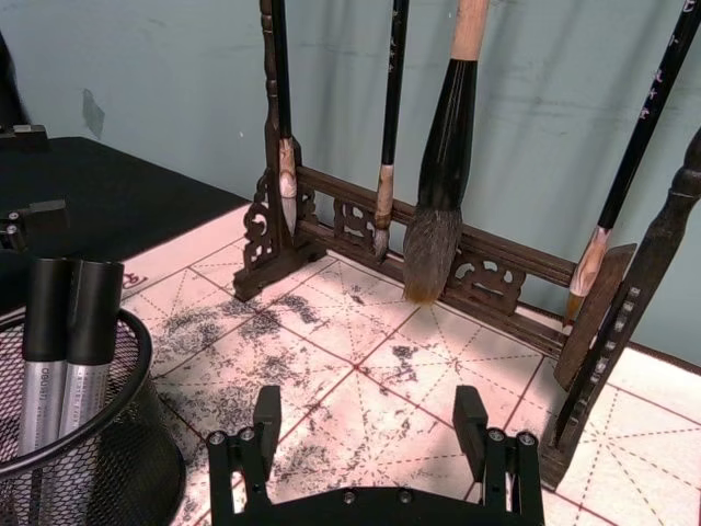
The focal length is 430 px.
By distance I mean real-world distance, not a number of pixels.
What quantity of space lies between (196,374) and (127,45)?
453mm

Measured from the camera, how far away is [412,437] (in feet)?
0.84

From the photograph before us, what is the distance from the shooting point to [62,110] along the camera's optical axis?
0.69 metres

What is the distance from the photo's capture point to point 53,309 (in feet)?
0.57

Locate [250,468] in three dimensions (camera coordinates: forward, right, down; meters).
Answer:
(0.135, -0.032, 0.065)

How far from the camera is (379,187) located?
0.884ft

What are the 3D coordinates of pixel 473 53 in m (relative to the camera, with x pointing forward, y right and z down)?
(0.195, 0.056, -0.096)

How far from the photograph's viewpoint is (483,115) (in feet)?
1.08

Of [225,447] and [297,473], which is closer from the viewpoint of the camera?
[225,447]

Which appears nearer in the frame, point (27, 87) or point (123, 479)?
point (123, 479)

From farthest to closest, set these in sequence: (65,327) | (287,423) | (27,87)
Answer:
(27,87) → (287,423) → (65,327)

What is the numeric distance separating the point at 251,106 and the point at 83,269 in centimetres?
33.4

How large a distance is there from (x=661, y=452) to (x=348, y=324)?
213 mm

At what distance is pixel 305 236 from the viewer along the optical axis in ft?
1.15

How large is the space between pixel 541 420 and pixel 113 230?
1.406ft

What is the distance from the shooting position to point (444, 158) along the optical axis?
0.22m

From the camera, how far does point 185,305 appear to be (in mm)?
353

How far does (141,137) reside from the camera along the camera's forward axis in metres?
0.60

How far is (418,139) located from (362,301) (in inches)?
5.72

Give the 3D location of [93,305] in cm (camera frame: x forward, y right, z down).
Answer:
(17.4, -10.5, 1.7)

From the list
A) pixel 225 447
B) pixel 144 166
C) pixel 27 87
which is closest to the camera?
pixel 225 447

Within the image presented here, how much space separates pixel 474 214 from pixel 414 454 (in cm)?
20.5

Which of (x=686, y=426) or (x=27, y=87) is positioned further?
(x=27, y=87)
